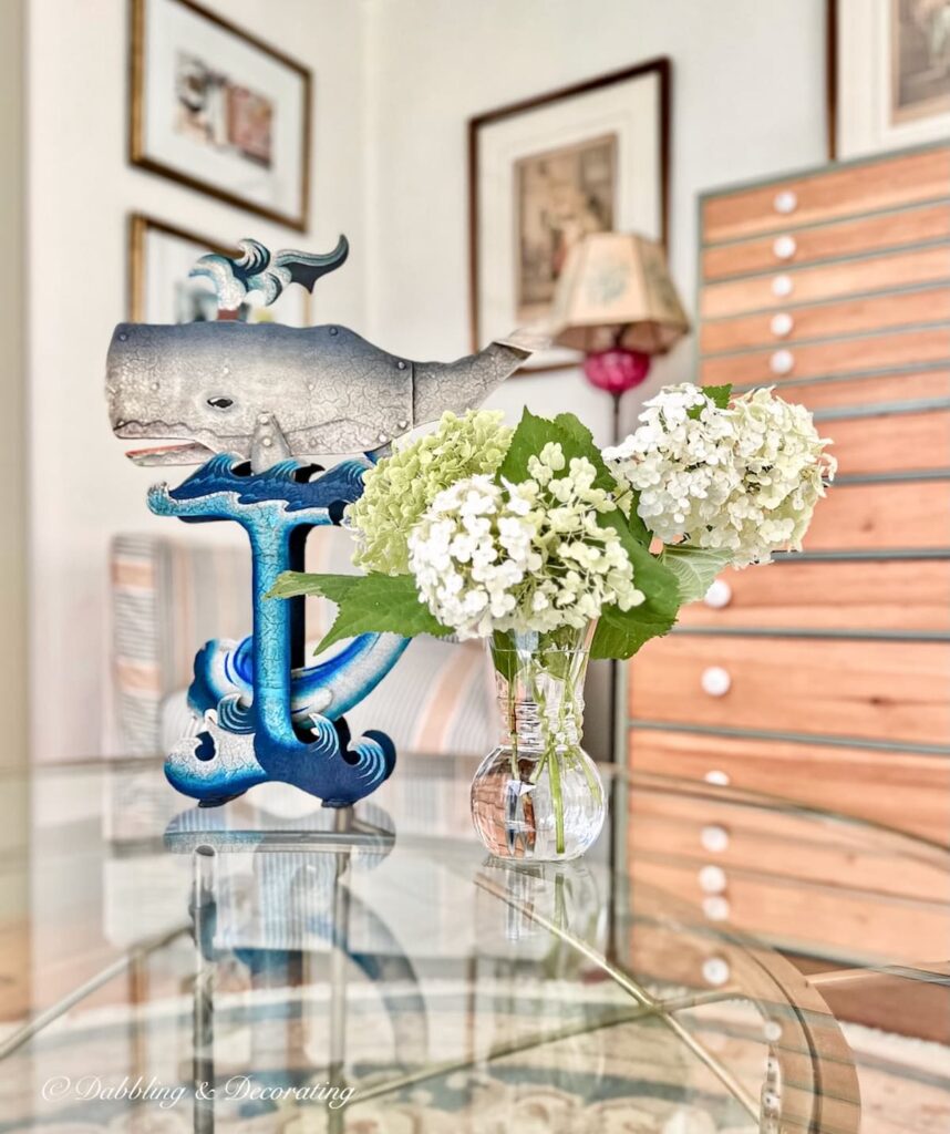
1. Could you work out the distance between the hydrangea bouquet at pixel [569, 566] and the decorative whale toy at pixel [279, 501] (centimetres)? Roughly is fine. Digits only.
30
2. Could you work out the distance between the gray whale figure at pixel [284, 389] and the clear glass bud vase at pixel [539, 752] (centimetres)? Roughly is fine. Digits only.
33
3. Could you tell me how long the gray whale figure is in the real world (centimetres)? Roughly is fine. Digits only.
32
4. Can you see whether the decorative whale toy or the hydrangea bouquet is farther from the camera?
decorative whale toy
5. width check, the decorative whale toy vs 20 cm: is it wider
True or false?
true
